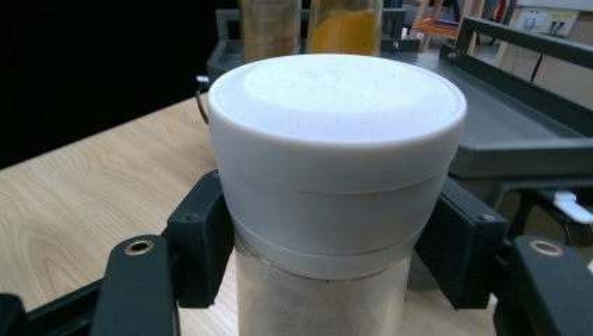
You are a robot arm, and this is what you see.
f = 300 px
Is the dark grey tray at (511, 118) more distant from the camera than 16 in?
no

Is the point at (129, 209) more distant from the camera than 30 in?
no

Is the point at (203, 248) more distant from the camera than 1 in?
yes

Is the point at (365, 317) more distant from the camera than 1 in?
yes

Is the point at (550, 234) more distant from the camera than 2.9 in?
yes

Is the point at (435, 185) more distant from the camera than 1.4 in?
yes

